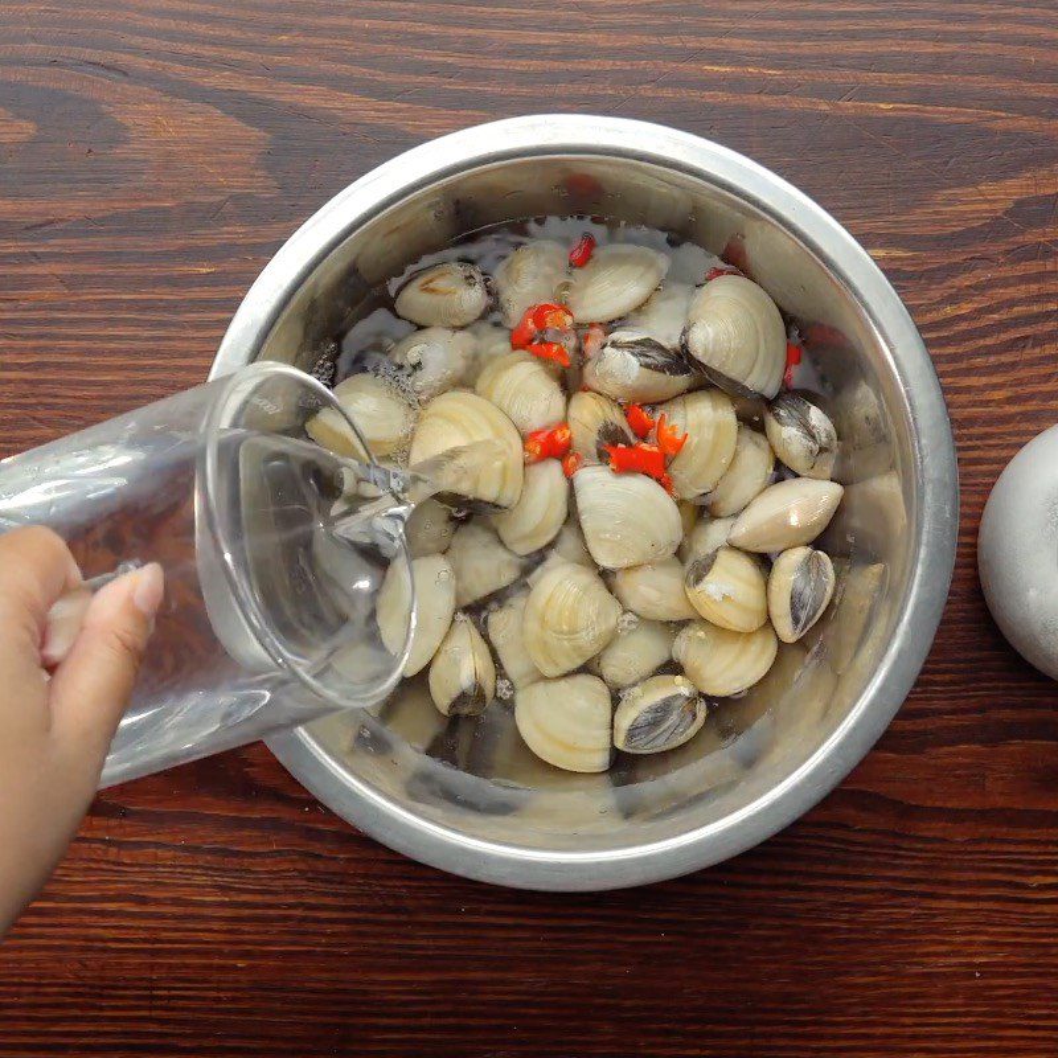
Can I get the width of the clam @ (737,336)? 1.7 in
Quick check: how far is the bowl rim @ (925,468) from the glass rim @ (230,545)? 8.2 in
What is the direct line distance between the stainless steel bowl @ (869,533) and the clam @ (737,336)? 3.1 in
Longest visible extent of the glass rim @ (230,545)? 3.6 in
